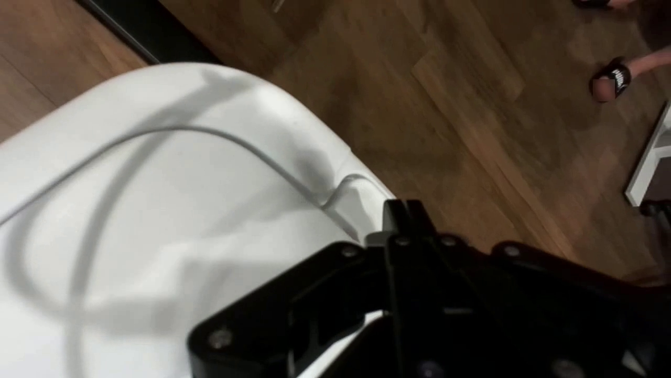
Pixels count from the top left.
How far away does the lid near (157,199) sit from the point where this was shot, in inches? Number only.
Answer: 7.0
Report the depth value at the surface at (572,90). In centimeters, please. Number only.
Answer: 128.7
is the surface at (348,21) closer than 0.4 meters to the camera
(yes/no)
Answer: no
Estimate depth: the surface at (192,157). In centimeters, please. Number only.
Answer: 18.5
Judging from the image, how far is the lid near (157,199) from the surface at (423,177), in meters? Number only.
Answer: 0.863
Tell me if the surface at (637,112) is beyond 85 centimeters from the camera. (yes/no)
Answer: yes
